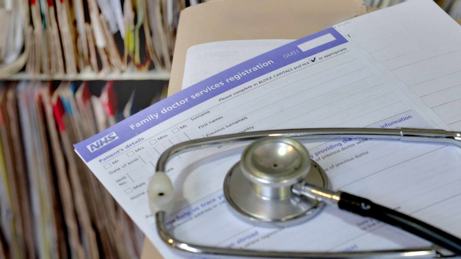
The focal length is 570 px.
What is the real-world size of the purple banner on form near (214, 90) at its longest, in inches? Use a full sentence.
End to end, the purple banner on form near (214, 90) spans about 7.1 inches.
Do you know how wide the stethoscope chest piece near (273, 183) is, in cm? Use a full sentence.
The physical width of the stethoscope chest piece near (273, 183) comes out to 4.9 centimeters.
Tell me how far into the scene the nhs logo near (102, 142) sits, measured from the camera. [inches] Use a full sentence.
The camera is separated from the nhs logo near (102, 142) by 12.9 inches.
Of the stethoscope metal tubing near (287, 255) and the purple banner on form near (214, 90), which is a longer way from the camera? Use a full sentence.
Of the stethoscope metal tubing near (287, 255) and the purple banner on form near (214, 90), the one sitting further away is the purple banner on form.
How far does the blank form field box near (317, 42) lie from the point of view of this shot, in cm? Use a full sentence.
The camera is separated from the blank form field box near (317, 42) by 38.6 centimeters.
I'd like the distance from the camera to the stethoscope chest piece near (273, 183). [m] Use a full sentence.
The stethoscope chest piece near (273, 183) has a depth from the camera of 0.270 meters.
